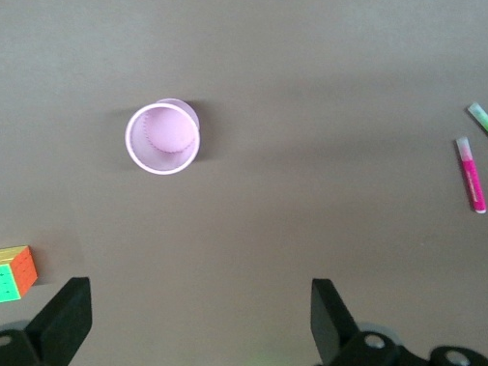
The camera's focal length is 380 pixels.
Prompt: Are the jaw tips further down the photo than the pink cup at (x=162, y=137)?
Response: yes

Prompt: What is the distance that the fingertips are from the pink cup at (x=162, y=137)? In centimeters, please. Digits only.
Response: 40.8

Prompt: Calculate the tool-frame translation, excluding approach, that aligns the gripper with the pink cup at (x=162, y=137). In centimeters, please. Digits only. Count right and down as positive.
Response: -8.2, -6.2

